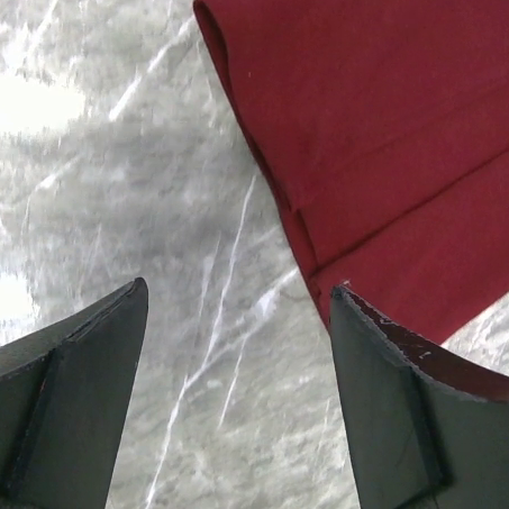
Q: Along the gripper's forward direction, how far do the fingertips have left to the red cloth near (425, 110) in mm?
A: 151 mm
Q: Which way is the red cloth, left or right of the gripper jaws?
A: Right
